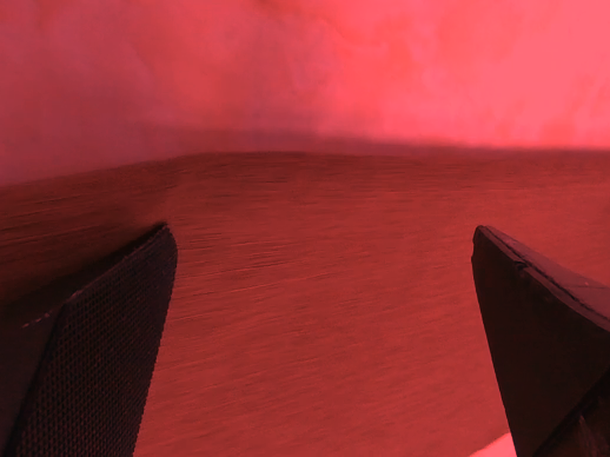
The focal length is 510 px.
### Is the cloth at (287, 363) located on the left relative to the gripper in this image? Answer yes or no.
Yes

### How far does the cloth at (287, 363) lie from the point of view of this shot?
20.9cm

